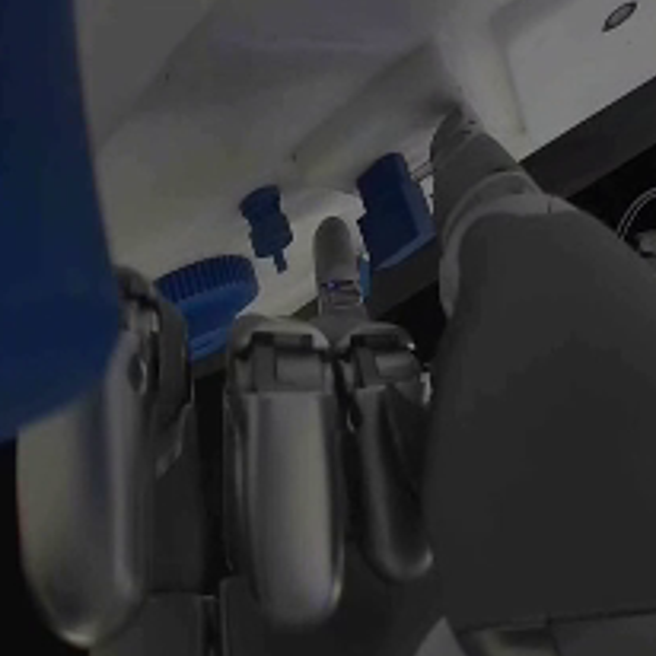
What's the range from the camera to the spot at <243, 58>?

0.082 meters.

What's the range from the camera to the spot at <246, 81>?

0.089 meters.

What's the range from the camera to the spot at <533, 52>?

0.107 meters.

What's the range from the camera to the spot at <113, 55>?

0.049 meters.

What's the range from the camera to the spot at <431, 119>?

0.127 meters.

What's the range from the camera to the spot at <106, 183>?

0.097 meters.

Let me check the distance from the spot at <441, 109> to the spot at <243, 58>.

0.069 meters.

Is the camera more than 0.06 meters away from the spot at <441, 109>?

Yes.

